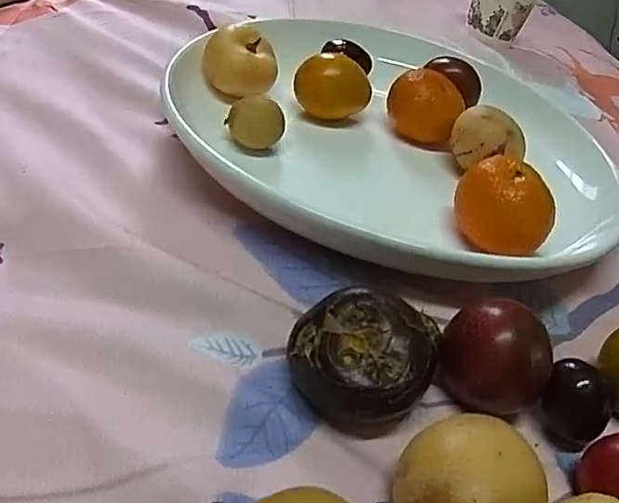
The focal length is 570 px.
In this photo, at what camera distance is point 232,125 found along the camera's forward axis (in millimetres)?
267

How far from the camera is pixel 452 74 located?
0.334 meters

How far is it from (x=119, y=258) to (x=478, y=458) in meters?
0.147

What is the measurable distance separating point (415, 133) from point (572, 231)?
0.099 m

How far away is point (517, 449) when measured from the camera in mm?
142

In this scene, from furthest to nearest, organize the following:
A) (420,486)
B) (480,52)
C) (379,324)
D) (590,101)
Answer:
(480,52) > (590,101) > (379,324) > (420,486)

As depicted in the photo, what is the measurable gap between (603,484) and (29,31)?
46.7 cm

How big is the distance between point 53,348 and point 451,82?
25.2 centimetres

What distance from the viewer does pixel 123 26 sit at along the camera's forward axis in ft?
1.346

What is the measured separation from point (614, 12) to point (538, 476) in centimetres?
149.7

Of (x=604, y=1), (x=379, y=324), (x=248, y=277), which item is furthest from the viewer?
(x=604, y=1)

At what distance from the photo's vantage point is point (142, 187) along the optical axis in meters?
0.249

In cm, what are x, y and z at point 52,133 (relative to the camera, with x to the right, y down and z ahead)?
(-13.5, -6.8, 27.8)

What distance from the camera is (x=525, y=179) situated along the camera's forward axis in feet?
0.766

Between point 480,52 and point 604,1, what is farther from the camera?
point 604,1

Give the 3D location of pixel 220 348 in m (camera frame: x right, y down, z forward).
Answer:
(-0.030, 0.032, 0.187)

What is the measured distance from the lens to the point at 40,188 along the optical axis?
0.237 m

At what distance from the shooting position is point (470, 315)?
0.178 m

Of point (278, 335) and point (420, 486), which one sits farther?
point (278, 335)

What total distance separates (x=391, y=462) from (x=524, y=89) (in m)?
0.298

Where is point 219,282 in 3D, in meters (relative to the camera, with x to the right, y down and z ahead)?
(-0.033, 0.011, 0.207)

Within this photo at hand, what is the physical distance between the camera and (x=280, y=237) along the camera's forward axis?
234 millimetres
